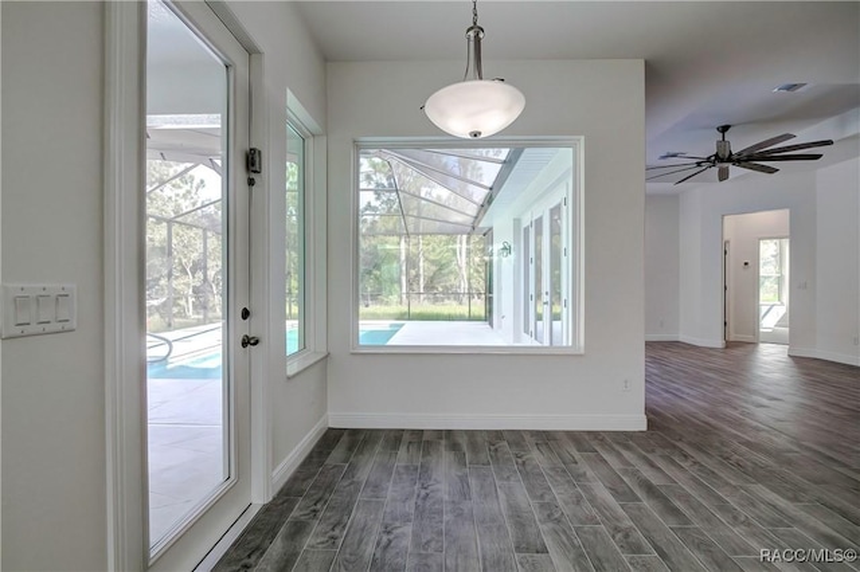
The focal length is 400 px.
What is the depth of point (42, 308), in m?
0.981
